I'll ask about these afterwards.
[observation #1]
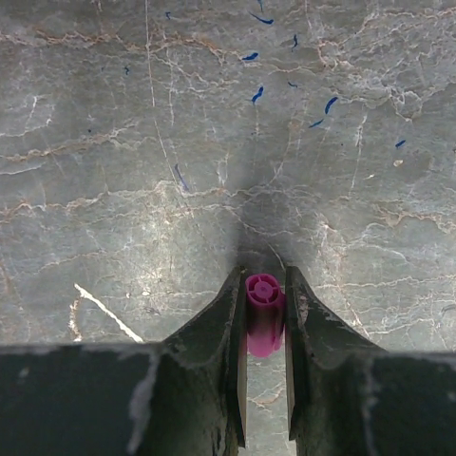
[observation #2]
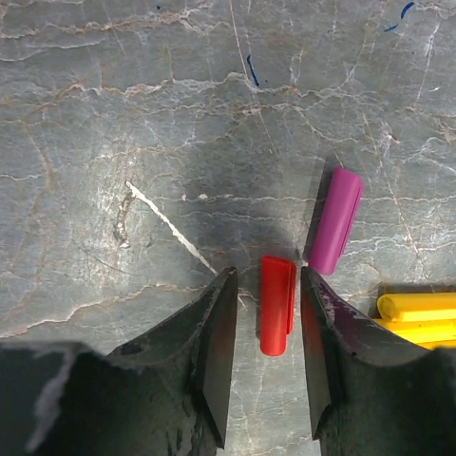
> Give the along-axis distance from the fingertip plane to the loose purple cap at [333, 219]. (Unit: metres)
0.014 m
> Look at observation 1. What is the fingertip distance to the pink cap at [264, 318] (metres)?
0.024 m
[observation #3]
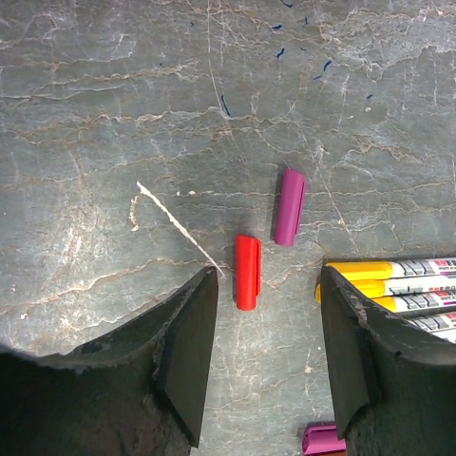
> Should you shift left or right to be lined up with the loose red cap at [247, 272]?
left
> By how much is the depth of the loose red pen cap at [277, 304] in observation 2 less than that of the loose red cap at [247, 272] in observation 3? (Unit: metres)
0.053 m
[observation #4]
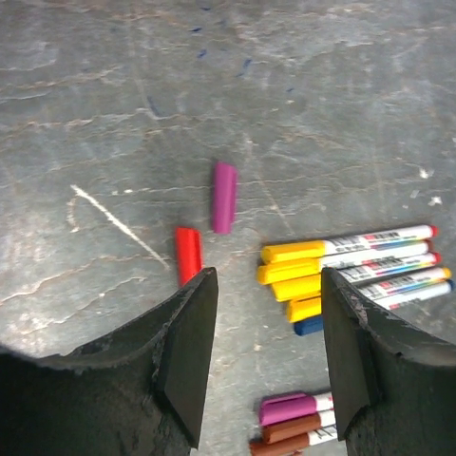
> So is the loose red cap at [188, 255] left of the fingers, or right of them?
left
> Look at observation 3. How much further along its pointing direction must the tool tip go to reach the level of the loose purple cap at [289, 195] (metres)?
0.062 m
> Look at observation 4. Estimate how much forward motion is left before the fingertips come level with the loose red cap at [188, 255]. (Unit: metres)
0.043 m
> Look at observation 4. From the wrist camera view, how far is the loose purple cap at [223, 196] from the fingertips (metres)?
0.083 m
